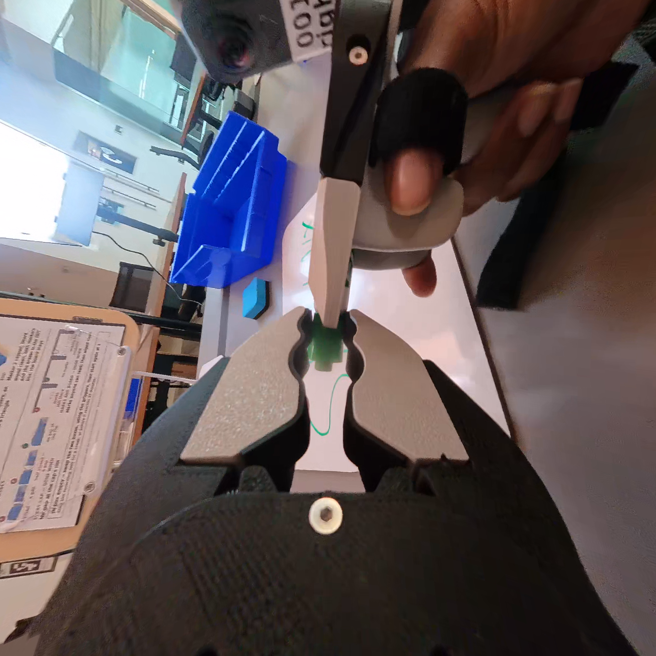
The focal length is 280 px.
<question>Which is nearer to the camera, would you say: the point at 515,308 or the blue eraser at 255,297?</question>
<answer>The point at 515,308</answer>
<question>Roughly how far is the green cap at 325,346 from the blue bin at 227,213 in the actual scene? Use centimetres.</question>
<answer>Around 64.5 cm</answer>
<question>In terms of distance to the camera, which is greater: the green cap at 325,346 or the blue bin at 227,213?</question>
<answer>The blue bin</answer>
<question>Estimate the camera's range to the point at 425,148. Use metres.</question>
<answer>Around 0.090 m</answer>
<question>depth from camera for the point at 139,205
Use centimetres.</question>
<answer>Around 465.8 cm</answer>
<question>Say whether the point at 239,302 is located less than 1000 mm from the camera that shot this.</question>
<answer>Yes</answer>
